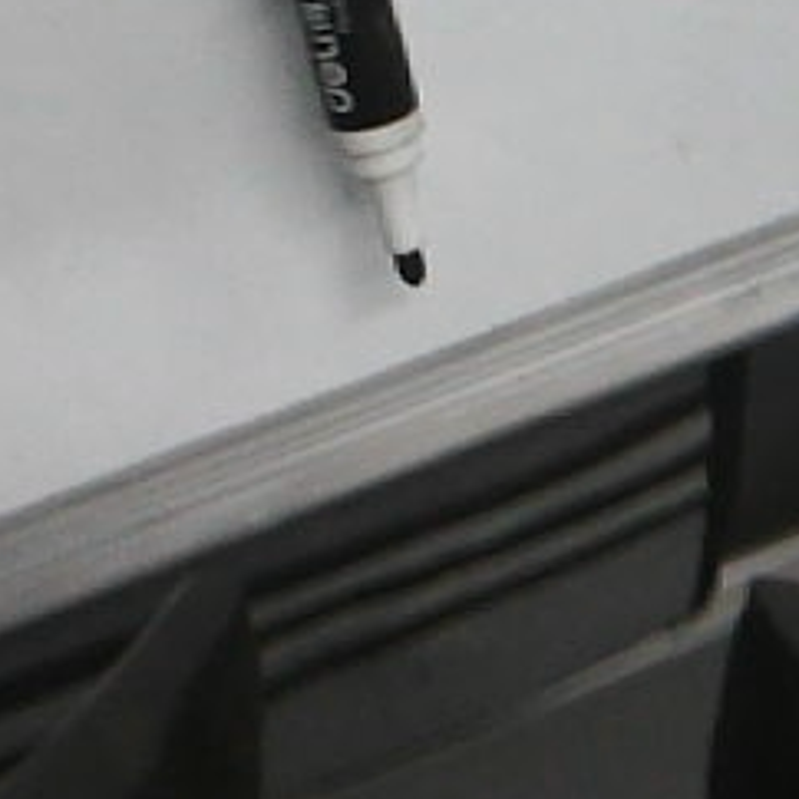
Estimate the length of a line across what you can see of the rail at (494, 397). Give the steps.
Physical span: about 1.7 cm
Edge pixels: (473, 342), (506, 428)
Span in the image = sqrt((506 - 473)^2 + (428 - 342)^2) = 92 px
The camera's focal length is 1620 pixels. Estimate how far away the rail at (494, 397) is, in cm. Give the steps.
Depth = focal length * physical span / span in the image = 1620 * 1.7 / 92 = 29.9 cm
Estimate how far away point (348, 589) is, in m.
0.454
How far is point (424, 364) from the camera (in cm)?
28.7
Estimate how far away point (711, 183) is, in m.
0.287
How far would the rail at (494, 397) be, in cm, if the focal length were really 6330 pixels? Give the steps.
Depth = focal length * physical span / span in the image = 6330 * 1.7 / 92 = 117.0 cm
